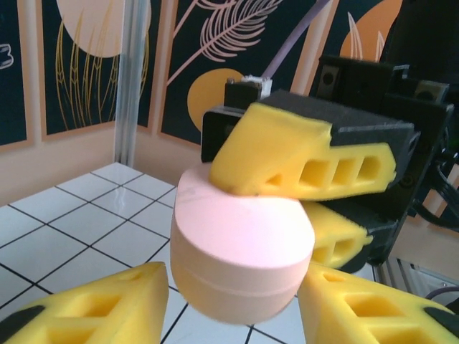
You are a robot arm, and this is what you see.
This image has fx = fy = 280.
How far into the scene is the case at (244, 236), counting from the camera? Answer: Around 2.8 in.
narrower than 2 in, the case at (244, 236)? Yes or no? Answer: Yes.
